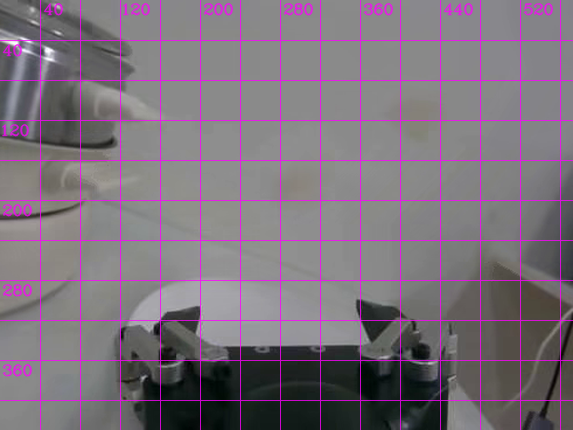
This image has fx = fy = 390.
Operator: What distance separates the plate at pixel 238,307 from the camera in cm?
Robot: 44.3 cm
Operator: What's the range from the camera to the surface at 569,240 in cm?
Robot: 73.6 cm
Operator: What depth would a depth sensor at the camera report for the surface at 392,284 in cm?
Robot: 72.7 cm
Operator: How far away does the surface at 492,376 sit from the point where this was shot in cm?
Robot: 78.8 cm
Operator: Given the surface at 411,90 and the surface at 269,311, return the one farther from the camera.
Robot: the surface at 411,90
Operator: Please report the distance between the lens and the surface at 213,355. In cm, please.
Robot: 14.8 cm
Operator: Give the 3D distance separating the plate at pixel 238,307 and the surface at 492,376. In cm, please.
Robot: 61.6 cm
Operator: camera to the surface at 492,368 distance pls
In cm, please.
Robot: 78.4 cm
